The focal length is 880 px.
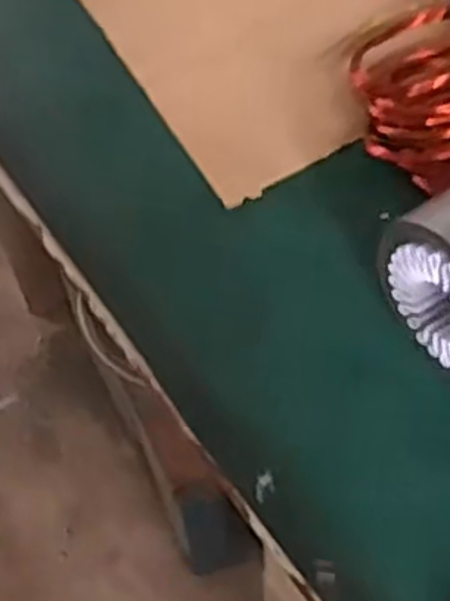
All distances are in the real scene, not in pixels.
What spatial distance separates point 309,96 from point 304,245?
168 mm

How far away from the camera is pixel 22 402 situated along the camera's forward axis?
158.6 centimetres

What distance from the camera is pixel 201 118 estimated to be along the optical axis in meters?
0.882

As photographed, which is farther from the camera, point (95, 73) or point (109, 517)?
point (109, 517)

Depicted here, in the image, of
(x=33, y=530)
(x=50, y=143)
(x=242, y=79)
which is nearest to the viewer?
(x=50, y=143)

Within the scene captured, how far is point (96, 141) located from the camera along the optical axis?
2.725 feet

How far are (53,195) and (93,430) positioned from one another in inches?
31.56

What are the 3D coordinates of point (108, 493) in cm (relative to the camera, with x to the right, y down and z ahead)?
(-19.7, 32.6, 148.9)

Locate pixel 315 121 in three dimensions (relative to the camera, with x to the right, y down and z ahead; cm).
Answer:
(8.9, -17.7, 87.0)

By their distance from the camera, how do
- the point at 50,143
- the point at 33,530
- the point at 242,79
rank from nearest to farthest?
the point at 50,143
the point at 242,79
the point at 33,530

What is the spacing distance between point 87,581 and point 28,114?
2.847 feet

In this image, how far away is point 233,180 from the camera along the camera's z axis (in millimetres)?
842

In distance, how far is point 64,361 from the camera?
1.634 meters

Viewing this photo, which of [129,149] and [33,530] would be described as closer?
[129,149]

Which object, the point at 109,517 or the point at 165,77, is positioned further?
the point at 109,517

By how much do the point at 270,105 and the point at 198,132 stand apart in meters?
0.079

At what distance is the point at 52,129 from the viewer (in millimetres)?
826

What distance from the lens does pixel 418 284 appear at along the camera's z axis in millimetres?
687

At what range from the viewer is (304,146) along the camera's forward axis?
85.7 centimetres

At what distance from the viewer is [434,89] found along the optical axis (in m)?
0.861

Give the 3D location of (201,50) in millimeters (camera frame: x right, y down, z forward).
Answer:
(-25, -265, 931)

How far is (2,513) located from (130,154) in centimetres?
87.8

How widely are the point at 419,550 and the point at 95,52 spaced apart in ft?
1.851
